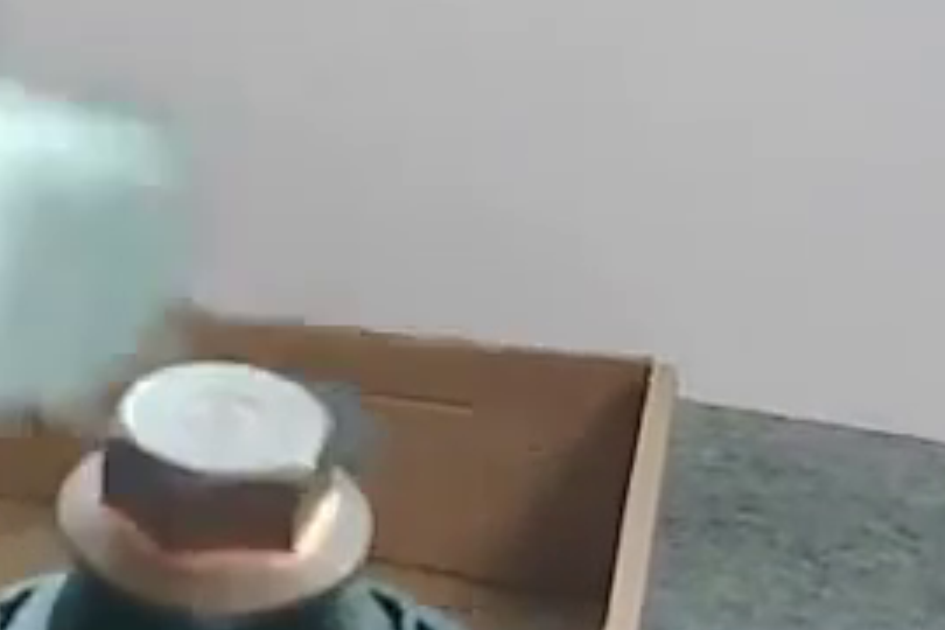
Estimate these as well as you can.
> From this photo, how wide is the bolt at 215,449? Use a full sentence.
To fit around the bolt at 215,449, the fingers should spread 1.6cm.
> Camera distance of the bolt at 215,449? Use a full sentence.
The camera sees the bolt at 215,449 at a depth of 10.8cm.
